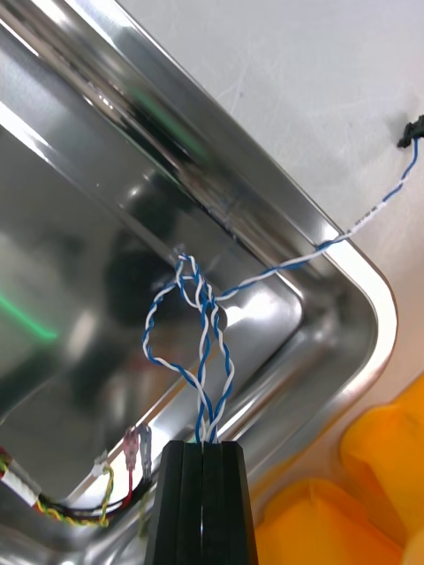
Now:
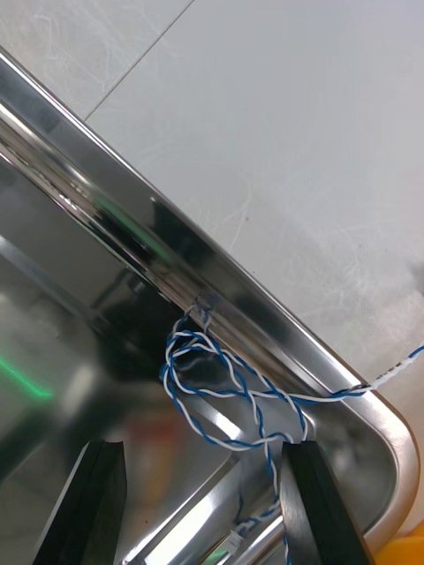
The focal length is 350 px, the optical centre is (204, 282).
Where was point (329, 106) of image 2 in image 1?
out of view
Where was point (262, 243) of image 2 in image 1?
[256, 120]
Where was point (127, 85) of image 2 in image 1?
out of view
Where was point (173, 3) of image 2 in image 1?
out of view
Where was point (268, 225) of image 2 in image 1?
[261, 102]
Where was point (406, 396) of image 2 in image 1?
[390, 274]
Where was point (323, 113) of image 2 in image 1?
out of view
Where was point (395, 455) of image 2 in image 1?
[376, 309]
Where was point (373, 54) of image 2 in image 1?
out of view
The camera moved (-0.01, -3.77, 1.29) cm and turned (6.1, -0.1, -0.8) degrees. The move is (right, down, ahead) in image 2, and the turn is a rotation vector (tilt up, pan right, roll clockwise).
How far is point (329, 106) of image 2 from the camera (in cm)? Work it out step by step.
Match in image 1: out of view, so can't triangulate
Depth ≈ 13.8 cm
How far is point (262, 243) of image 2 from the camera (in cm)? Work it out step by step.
Match in image 1: (256, 120)
Lens distortion: small
Corrected for the turn = (256, 120) rotated by (-6.1, 0.1, 0.8) degrees = (256, 164)
Disparity in y = 164 - 243 = -79 px
Pixels from centre = 164 - 282 = -118 px
Depth = (focal length * move down - pixels from centre * move ahead) / disparity = (350 * (-3.77) - (-118) * 1.29) / (-79) = (-1319.5 - (-152.22)) / (-79) = -1167.28 / (-79) = 14.8 cm
